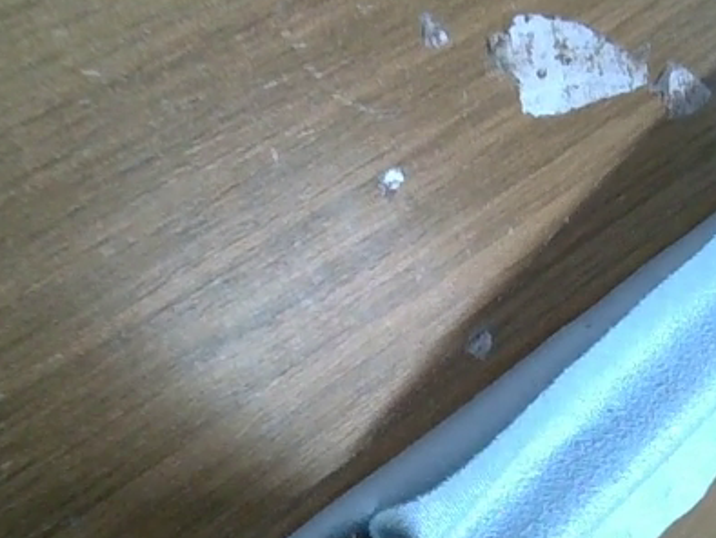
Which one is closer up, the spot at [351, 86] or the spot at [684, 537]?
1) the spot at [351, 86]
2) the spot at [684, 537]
1) the spot at [351, 86]
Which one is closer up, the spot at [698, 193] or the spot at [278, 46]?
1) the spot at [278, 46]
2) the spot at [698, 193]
1) the spot at [278, 46]
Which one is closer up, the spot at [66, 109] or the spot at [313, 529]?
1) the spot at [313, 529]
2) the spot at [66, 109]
2) the spot at [66, 109]
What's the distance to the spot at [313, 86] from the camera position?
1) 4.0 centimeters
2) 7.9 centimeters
2) 7.9 centimeters
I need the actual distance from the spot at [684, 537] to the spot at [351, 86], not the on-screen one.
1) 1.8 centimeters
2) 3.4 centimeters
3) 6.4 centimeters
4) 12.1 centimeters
4) 12.1 centimeters
